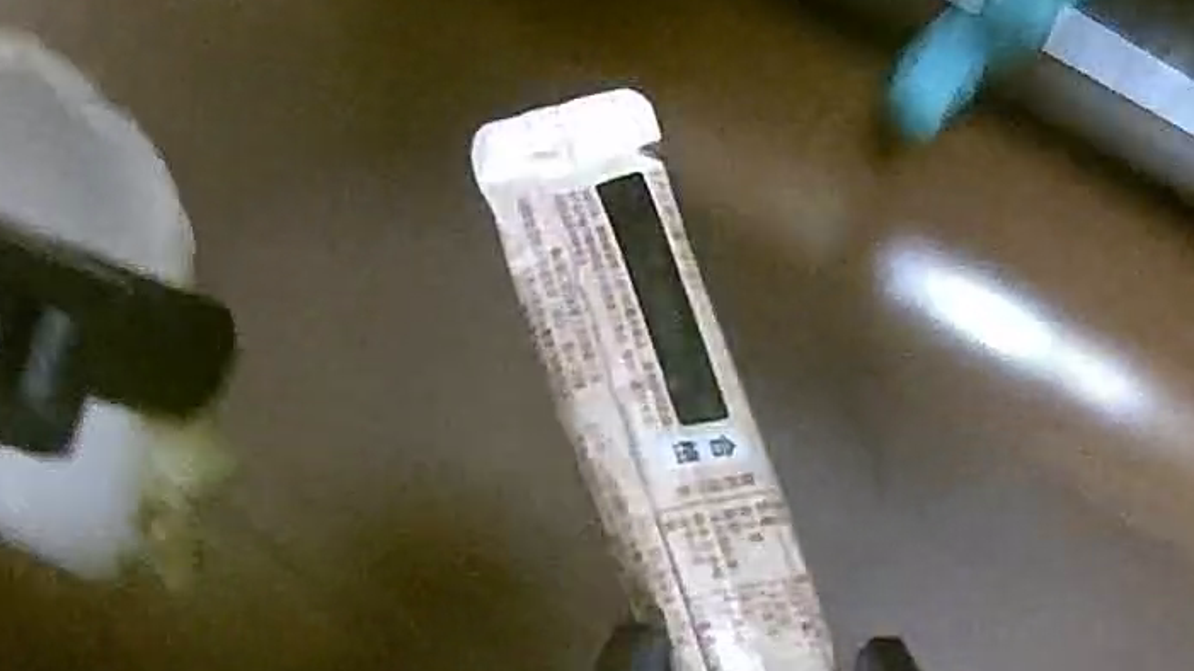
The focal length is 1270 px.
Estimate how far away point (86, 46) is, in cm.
41.7
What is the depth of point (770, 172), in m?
0.412
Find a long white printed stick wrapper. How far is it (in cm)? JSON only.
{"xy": [673, 462], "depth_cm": 14.6}
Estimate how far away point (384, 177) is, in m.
0.407
